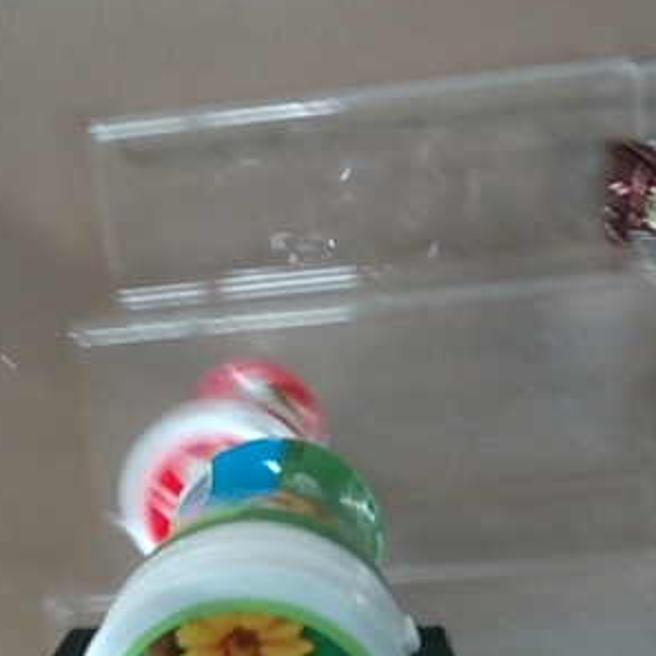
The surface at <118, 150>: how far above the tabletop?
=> about 0.0 inches
